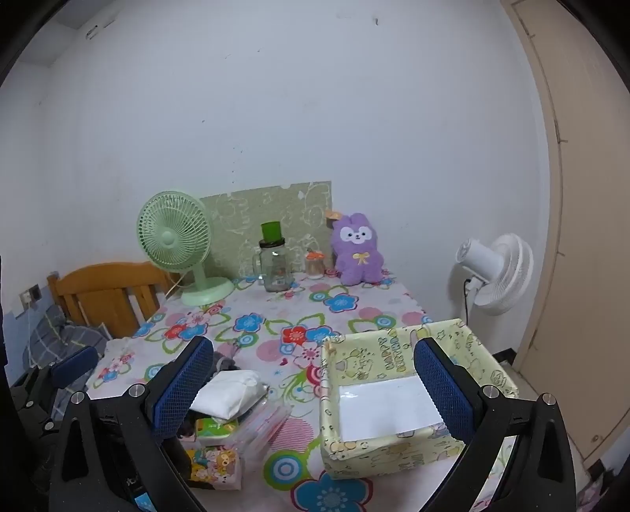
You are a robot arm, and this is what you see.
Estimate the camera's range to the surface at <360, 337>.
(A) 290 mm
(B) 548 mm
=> A
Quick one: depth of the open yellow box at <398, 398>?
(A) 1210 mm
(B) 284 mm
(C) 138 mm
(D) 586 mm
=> B
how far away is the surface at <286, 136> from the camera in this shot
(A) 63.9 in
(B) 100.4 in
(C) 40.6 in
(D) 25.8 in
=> D
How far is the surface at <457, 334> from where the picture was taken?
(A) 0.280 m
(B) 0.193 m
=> A
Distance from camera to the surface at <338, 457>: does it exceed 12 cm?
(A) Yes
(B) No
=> A
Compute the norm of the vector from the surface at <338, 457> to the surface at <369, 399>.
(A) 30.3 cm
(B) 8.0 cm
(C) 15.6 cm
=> C
